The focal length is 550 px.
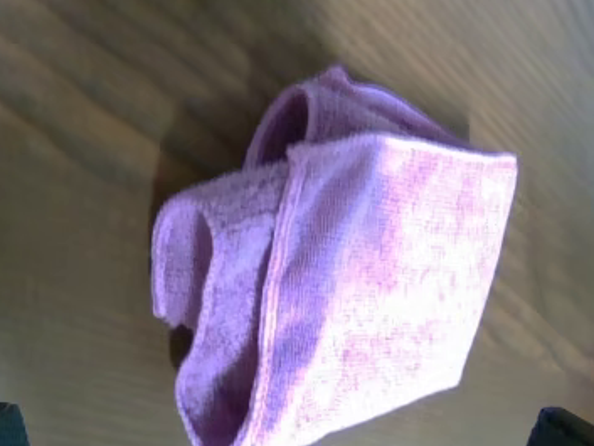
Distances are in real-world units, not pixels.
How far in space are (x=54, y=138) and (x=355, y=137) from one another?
0.094m

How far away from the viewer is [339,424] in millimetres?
200

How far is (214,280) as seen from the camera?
161 millimetres

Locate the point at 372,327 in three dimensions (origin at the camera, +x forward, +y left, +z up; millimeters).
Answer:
(200, -27, -38)

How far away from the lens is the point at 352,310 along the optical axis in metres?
0.190

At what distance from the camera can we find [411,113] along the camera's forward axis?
24.2 cm

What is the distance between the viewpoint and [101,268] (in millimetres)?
177

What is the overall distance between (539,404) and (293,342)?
0.284 metres

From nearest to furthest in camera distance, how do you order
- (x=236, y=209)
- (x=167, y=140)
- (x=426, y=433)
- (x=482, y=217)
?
1. (x=236, y=209)
2. (x=167, y=140)
3. (x=482, y=217)
4. (x=426, y=433)

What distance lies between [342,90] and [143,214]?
90 mm

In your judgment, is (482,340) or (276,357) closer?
(276,357)

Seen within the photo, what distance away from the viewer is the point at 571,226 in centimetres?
37.7

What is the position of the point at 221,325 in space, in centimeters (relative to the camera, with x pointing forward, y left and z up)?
(16.9, 2.4, -3.2)

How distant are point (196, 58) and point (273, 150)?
0.042 m

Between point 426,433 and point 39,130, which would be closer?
point 39,130

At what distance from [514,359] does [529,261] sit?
6.3cm

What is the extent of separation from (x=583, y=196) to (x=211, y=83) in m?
0.295

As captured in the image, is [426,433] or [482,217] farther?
[426,433]

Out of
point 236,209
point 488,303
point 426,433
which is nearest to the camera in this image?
point 236,209

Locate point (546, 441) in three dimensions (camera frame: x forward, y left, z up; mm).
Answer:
(90, -41, -36)

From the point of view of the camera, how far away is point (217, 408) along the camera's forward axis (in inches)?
6.99

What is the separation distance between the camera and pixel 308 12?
21.8 centimetres

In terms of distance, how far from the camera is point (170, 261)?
0.582 feet
